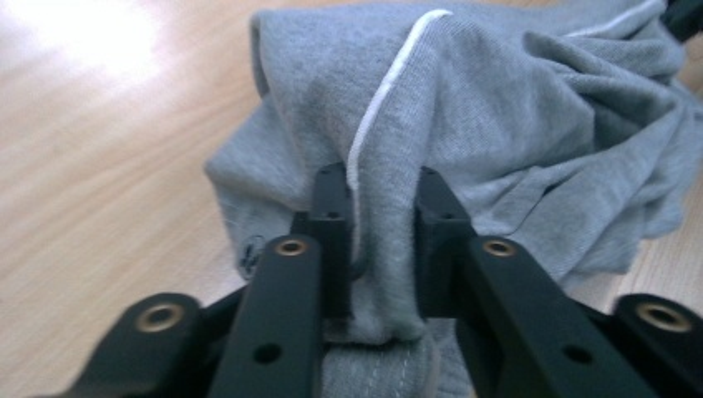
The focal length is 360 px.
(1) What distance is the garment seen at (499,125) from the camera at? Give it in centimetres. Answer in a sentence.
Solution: From the look of it, the garment seen at (499,125) is 14.0 cm from the camera.
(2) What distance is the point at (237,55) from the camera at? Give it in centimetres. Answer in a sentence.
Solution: From the look of it, the point at (237,55) is 23.6 cm from the camera.
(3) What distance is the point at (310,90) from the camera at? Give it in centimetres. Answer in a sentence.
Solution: From the look of it, the point at (310,90) is 11.8 cm from the camera.
